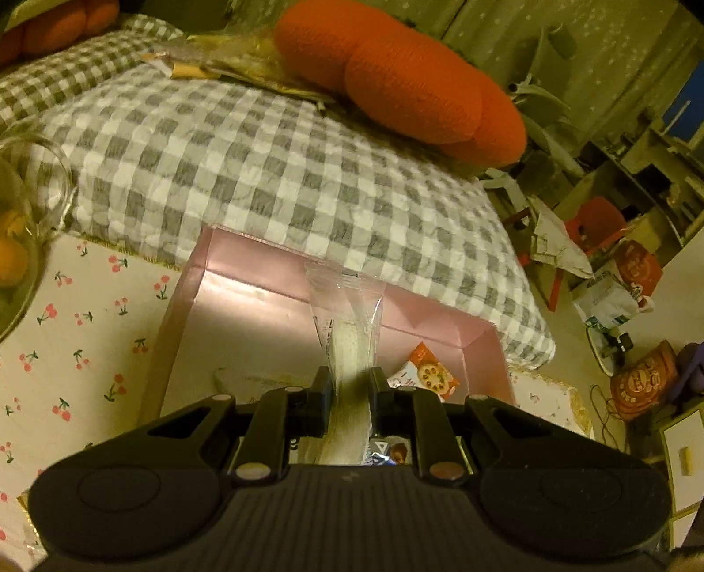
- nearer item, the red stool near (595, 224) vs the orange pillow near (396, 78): orange pillow
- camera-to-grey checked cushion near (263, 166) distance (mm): 225
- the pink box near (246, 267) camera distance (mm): 221
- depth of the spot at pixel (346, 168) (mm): 264
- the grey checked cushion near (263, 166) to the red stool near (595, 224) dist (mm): 1374
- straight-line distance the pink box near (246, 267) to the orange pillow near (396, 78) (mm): 209
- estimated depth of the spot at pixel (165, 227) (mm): 201
